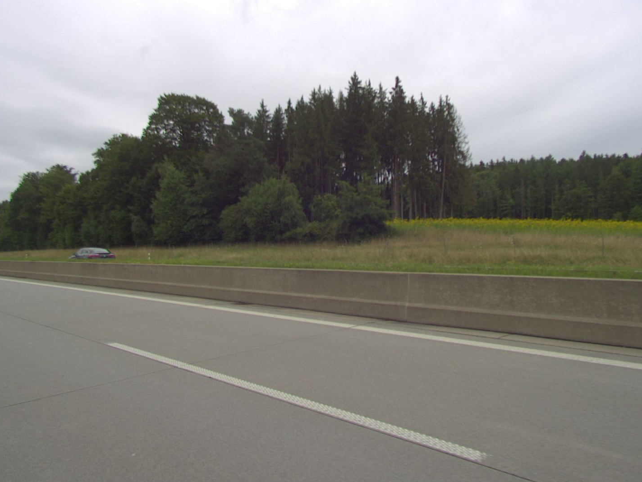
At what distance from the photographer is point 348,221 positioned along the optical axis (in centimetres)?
5043

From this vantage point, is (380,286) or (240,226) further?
(240,226)

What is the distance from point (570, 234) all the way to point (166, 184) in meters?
57.6

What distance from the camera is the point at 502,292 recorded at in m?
7.99

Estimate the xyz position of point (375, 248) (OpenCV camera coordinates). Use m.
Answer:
(5.49, 0.75, 45.63)

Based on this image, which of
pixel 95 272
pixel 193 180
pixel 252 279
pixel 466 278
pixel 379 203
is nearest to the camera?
pixel 466 278

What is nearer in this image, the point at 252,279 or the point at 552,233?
the point at 252,279

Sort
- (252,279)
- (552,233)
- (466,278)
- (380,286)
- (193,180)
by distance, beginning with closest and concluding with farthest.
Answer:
(466,278) → (380,286) → (252,279) → (552,233) → (193,180)

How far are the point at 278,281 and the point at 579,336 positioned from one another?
22.8ft

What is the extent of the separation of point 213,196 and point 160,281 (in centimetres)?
5582

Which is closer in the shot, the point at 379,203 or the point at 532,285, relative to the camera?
the point at 532,285

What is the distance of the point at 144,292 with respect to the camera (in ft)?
53.8

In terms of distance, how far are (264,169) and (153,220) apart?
25.3 meters

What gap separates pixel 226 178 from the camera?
67950mm

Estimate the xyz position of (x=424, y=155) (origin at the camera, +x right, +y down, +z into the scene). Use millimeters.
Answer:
(16367, -13072, 71363)

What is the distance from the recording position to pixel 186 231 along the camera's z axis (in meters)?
70.6

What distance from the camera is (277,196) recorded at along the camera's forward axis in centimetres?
5839

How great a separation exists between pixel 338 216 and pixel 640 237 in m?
31.0

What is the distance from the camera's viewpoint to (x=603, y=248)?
32.5m

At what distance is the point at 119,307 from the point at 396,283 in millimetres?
7458

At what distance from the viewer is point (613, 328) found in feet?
22.4

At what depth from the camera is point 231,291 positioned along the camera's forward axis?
1301cm

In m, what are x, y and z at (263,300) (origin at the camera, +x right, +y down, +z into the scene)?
(-1.57, 1.55, 12.11)
